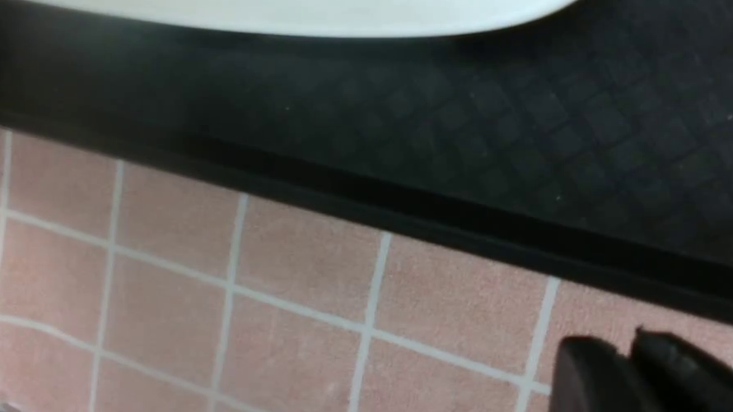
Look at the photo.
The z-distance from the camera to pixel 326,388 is 24.0 cm.
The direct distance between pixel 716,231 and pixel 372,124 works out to 9.4 cm.
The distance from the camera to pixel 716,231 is 19.0 cm.
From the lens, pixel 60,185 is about 26.0 cm away.
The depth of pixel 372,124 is 21.5 cm.
